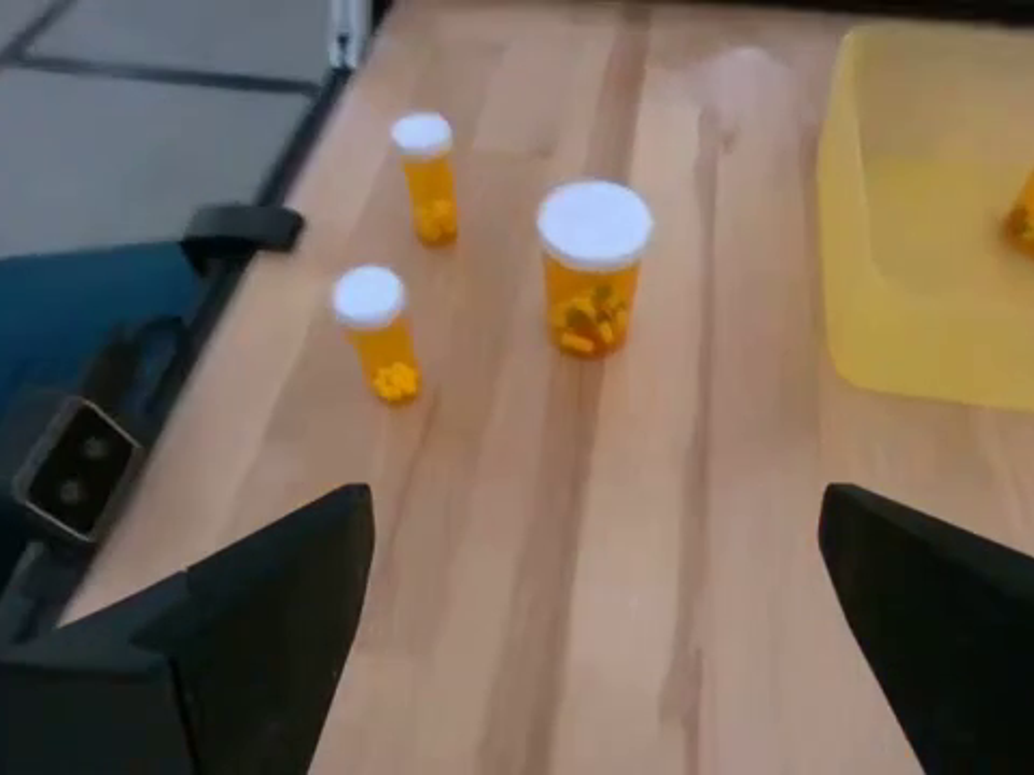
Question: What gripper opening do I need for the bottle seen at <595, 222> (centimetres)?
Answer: 3.6cm

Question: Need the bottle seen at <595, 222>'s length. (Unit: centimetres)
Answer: 7.6cm

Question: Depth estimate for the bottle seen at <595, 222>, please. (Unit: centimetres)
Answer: 27.1cm

